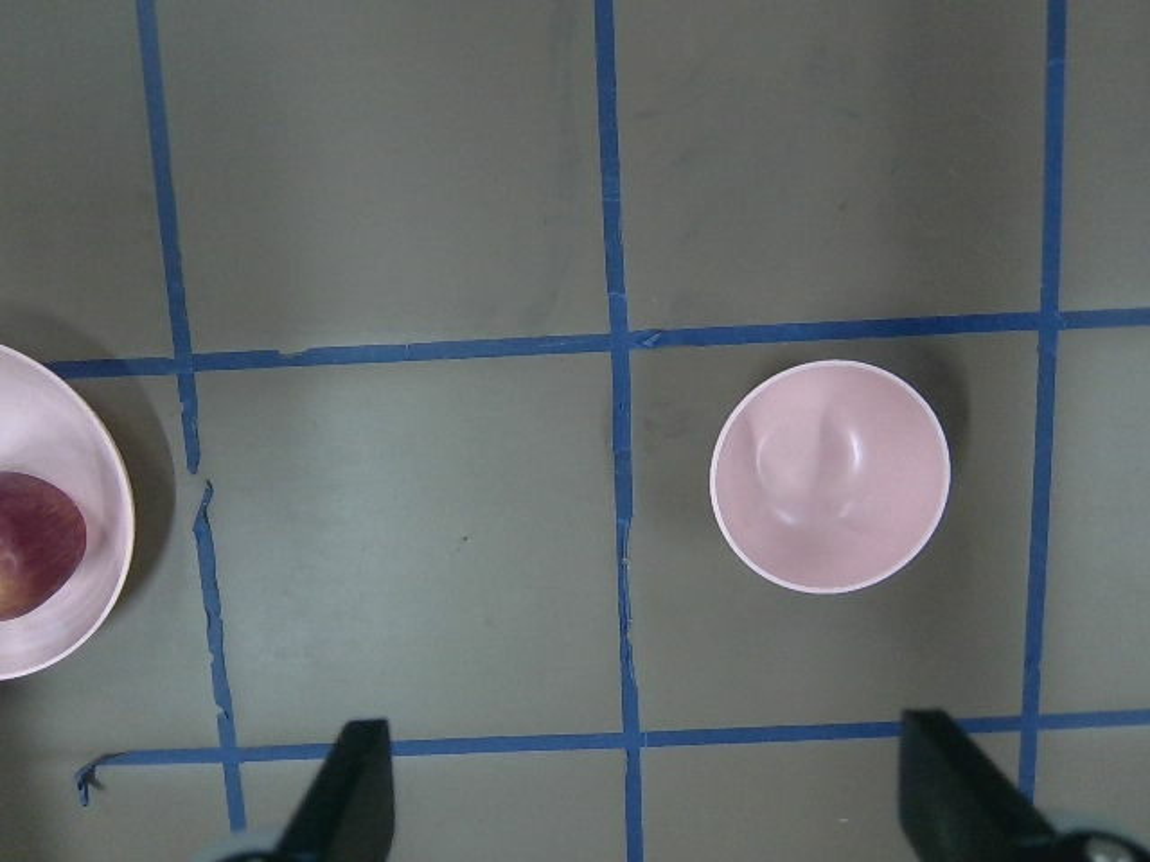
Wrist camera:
- Am I right that the bowl is wider than 300 mm? Answer yes or no.
- no
